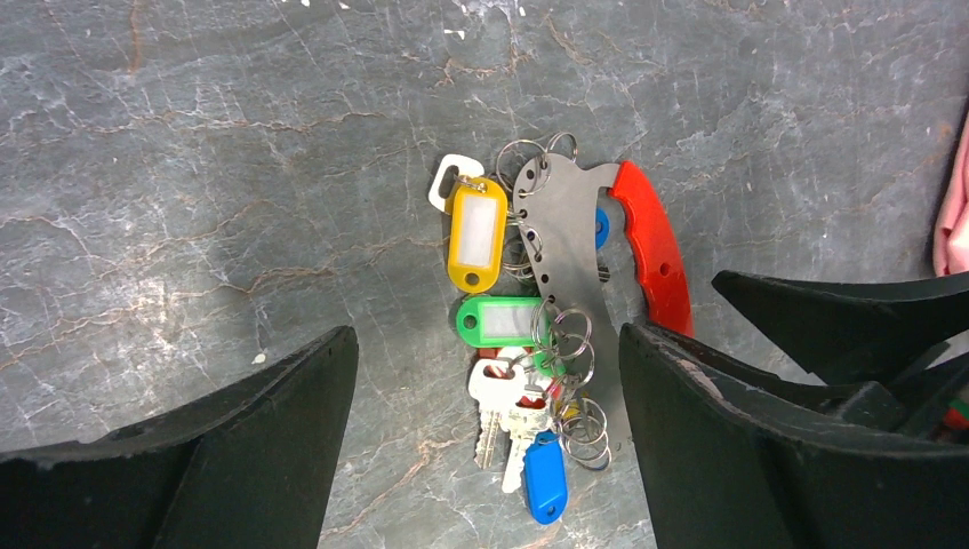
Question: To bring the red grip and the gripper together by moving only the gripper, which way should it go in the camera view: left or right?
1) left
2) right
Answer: 2

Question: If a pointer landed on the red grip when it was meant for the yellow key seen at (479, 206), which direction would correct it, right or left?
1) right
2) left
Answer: 2

